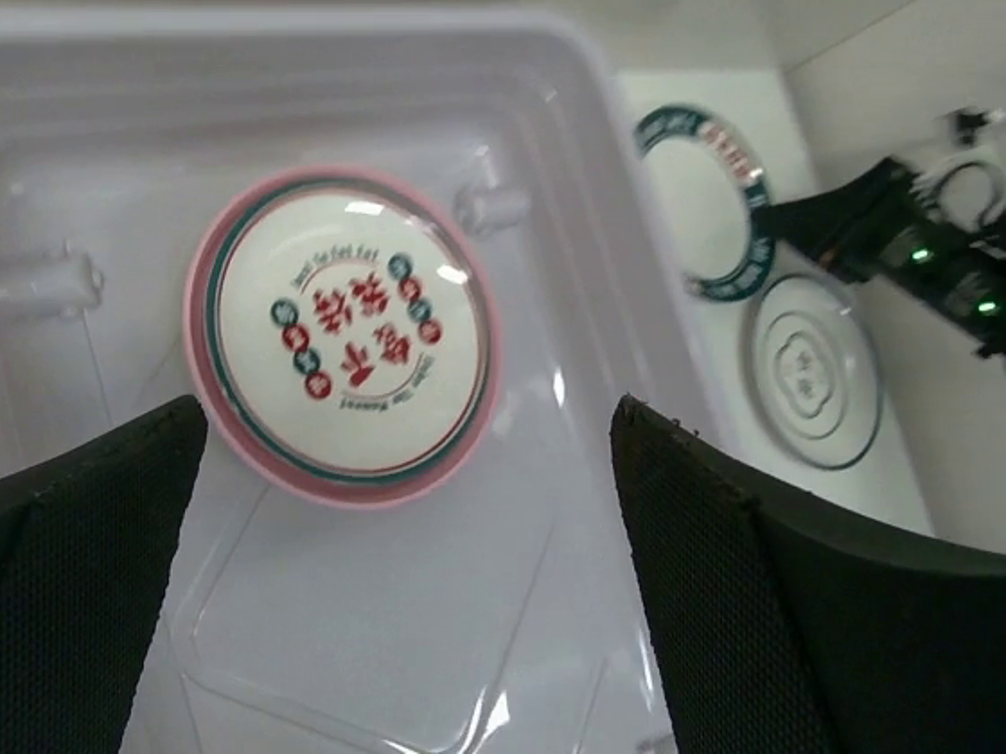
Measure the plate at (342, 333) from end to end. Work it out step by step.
Real size ≈ 19.3 cm
Endpoints: (342, 167), (342, 501)
Size in the image = 501 − 167 = 334 px
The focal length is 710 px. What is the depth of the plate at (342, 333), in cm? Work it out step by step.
Distance from the camera = focal length × real size / size in the image = 710 × 19.3 / 334 = 41.0 cm
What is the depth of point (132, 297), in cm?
38.9
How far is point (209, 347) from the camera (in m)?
0.35
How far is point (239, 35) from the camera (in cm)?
33.7
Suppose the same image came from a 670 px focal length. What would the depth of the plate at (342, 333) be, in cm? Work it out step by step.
Distance from the camera = focal length × real size / size in the image = 670 × 19.3 / 334 = 38.7 cm
